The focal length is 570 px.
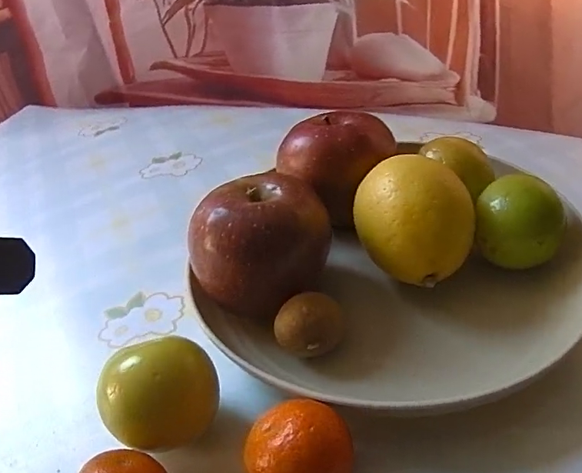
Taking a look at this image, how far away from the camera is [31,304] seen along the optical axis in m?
0.316

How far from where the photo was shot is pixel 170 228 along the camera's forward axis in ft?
1.163

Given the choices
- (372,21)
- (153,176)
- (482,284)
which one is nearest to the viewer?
(482,284)

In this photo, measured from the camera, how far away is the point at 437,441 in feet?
0.690

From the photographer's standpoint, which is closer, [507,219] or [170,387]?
[170,387]

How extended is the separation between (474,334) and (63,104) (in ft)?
2.133

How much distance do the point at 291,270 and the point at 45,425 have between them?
0.135 m

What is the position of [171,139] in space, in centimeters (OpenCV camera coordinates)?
(-9.7, -8.3, 46.8)

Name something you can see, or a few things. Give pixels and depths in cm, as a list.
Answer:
- green apple [157,390]: 20.0 cm
- lemon [413,221]: 24.6 cm
- plate [555,331]: 23.1 cm

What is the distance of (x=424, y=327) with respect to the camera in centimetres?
25.4

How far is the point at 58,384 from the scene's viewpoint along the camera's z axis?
26.1 centimetres

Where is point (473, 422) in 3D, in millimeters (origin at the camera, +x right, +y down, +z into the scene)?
(75, 72, 215)

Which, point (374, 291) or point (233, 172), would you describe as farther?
point (233, 172)

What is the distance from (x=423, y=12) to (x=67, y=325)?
0.410 meters

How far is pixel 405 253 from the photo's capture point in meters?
0.249

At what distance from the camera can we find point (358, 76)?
562 mm

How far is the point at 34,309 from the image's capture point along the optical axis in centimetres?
31.2

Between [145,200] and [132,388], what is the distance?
20.8 centimetres
